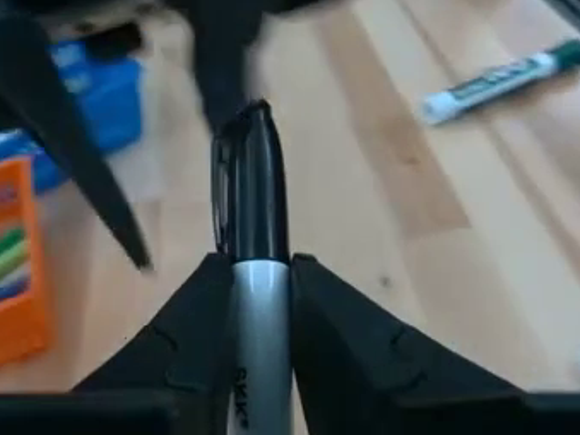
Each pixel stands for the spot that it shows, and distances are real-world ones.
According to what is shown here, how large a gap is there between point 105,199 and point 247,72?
0.053 meters

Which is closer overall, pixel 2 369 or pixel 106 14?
pixel 106 14

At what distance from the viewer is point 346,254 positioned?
1.034ft

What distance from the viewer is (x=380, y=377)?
6.6 centimetres

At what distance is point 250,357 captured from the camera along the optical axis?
3.70 inches

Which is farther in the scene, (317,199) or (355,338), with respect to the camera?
(317,199)

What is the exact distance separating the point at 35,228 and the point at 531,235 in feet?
0.860

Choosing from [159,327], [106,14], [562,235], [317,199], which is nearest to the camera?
[159,327]

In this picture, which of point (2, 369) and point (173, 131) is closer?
point (2, 369)

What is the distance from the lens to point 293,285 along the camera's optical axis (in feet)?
0.321

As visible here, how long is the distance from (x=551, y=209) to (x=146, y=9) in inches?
9.81

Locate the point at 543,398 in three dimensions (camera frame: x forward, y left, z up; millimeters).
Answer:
(41, -17, -12)

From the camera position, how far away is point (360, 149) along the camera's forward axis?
14.57 inches

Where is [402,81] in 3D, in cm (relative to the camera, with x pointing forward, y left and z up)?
(41.5, -8.1, 10.0)

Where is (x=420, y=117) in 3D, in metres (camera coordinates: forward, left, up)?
(0.386, -0.086, 0.068)

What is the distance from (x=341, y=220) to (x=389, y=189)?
0.037m

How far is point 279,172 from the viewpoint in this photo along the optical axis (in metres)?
0.112

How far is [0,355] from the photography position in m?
0.275

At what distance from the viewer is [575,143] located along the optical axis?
0.354m

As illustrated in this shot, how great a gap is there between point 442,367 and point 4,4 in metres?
0.133

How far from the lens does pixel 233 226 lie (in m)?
0.104

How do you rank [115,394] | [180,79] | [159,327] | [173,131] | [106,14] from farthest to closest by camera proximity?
[180,79] → [173,131] → [106,14] → [159,327] → [115,394]

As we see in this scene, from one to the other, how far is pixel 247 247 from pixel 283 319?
1.4 cm
